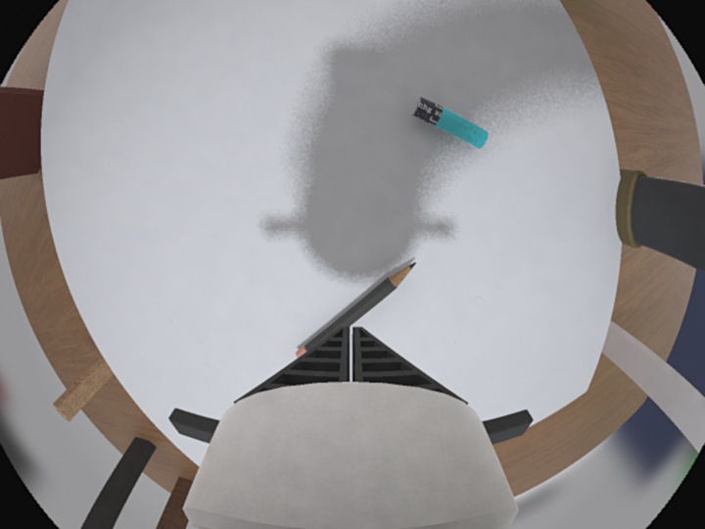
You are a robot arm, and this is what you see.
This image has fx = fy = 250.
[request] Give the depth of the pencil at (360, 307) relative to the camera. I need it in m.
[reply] 0.166
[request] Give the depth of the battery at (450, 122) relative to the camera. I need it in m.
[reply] 0.125
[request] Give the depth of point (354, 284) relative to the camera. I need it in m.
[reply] 0.171
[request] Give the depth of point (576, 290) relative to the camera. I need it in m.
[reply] 0.175
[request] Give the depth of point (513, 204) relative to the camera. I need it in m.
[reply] 0.153
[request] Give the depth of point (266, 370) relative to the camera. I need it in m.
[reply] 0.197
